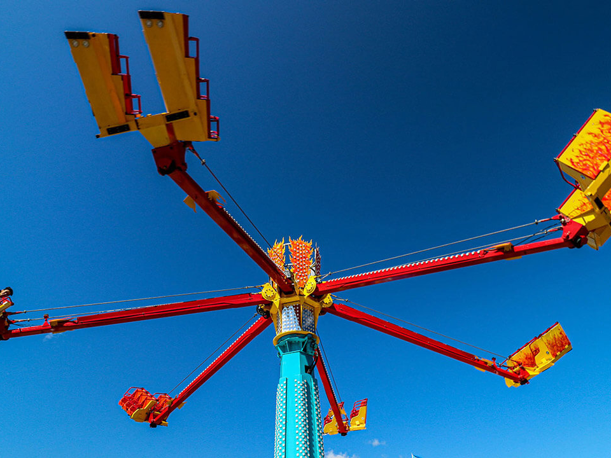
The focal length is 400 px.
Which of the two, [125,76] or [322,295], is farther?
[322,295]

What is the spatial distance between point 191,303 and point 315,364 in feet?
13.1

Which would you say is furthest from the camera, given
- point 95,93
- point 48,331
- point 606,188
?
point 48,331

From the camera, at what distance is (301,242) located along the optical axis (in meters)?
13.3

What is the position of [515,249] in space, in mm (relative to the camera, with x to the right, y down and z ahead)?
(5301, 509, 10151)

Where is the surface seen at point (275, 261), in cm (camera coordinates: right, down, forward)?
(-97, 107, 1303)

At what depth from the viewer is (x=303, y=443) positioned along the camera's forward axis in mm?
9616

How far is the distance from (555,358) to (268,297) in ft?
31.0

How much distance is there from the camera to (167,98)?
258 inches

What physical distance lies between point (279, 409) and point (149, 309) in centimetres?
466

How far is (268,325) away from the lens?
41.8 feet

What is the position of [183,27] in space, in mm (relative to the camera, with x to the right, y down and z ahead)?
(-1811, -2990, 5937)

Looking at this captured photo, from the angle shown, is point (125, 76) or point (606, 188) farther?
point (606, 188)

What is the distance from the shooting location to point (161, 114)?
6750 millimetres

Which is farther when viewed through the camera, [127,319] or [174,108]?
[127,319]

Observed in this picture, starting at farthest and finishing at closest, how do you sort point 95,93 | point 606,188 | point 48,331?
point 48,331 → point 606,188 → point 95,93

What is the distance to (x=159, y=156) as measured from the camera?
7304mm

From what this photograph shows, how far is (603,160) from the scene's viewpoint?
835 centimetres

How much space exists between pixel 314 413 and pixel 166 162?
284 inches

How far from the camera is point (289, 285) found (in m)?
11.8

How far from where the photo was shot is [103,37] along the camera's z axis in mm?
5955

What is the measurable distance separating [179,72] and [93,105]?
4.80ft

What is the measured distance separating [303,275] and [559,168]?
7347 mm
